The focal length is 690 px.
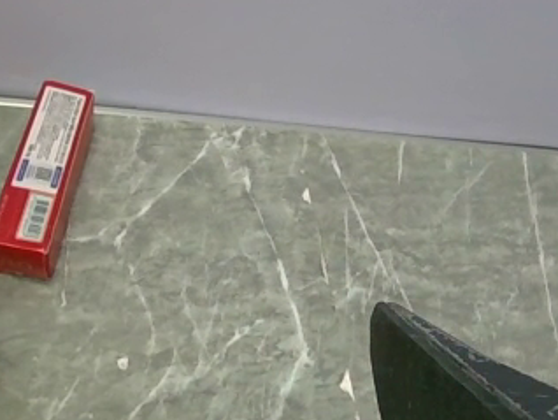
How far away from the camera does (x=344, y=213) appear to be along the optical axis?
0.669m

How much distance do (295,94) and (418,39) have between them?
0.420 feet

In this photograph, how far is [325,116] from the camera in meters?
0.741

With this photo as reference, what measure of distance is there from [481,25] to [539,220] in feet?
0.690

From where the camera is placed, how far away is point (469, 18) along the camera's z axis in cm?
67.2

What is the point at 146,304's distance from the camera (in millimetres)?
542

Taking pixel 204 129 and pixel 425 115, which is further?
pixel 425 115

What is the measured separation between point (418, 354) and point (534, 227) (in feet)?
2.158

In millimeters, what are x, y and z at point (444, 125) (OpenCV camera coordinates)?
(179, -91, 777)

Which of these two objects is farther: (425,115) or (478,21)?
(425,115)

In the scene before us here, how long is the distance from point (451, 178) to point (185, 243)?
30.9 centimetres

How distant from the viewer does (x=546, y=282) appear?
684mm

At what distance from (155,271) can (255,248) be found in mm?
95

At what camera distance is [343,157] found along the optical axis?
72.1 cm

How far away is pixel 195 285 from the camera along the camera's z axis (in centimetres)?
56.8

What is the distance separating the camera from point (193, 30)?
24.92 inches

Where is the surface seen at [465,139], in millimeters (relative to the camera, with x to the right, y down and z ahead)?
(206, -78, 794)

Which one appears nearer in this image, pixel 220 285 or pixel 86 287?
pixel 86 287

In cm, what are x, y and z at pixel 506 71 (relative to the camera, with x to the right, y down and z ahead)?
(22.8, -14.0, 72.9)

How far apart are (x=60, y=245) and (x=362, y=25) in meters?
0.343

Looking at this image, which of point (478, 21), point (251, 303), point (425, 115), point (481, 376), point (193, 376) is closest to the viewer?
point (481, 376)

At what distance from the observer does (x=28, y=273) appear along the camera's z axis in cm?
51.9

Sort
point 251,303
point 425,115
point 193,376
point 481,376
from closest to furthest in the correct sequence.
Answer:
point 481,376
point 193,376
point 251,303
point 425,115
